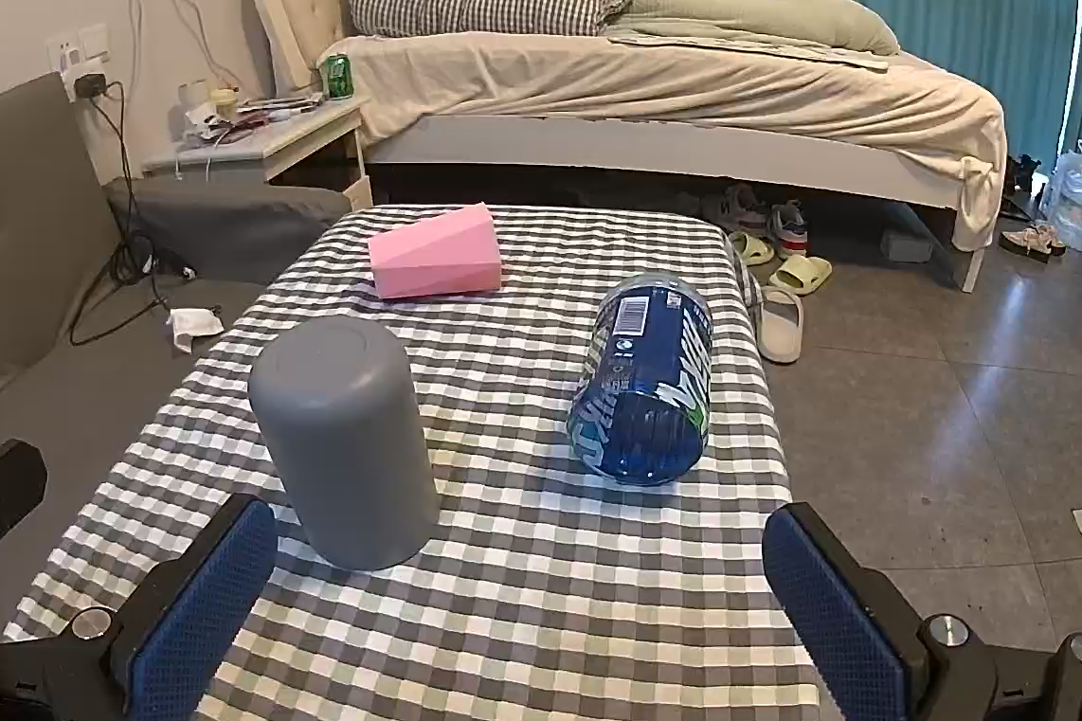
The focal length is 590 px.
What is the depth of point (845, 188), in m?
1.329
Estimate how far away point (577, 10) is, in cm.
143.9
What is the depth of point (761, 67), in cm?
125.6
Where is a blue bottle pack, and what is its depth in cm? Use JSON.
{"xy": [636, 424], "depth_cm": 26.5}
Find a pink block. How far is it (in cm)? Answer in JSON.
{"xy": [446, 254], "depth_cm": 42.7}
